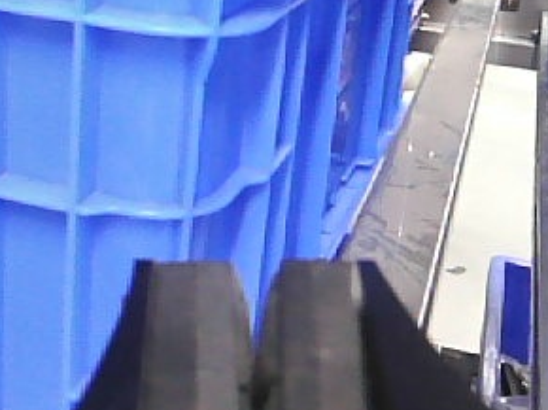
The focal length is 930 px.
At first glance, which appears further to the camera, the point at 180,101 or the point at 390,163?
the point at 390,163

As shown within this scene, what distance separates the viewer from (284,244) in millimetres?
325

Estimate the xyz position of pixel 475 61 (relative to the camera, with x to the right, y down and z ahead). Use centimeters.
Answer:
(14.8, -10.6, 68.9)

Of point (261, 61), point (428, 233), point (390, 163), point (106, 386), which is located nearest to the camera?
point (106, 386)

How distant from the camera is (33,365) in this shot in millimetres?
265

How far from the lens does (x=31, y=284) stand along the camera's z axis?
0.254 m

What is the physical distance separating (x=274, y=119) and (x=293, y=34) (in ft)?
0.089

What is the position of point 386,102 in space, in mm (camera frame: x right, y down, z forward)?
(66, -60, 552)

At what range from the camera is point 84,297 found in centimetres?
24.8

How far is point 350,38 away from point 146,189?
0.173 m

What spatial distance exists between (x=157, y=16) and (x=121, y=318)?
0.387 ft

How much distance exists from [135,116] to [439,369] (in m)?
0.144

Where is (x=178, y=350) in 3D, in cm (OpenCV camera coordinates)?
(-1.0, 1.4, 9.7)

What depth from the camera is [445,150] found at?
20.69 inches

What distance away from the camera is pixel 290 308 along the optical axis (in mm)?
104

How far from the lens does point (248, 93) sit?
25.0 centimetres

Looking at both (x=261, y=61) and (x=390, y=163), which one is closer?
(x=261, y=61)

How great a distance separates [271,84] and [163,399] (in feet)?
0.590

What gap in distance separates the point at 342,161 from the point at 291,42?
0.637ft

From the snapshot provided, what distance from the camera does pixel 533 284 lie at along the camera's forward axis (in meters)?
0.499

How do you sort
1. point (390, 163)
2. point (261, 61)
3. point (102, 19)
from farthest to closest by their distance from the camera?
point (390, 163) > point (261, 61) > point (102, 19)

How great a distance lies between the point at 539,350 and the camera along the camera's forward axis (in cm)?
42.1

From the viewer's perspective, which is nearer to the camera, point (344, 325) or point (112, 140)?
point (344, 325)
